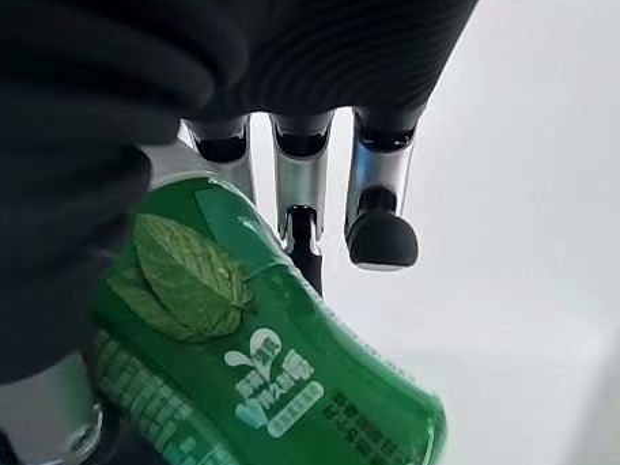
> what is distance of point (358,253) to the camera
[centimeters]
13.2
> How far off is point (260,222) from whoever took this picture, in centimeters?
10.1
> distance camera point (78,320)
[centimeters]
6.5
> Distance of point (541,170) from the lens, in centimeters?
56.6
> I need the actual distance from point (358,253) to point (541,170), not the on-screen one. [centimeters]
52.2
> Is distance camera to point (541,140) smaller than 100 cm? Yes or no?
yes
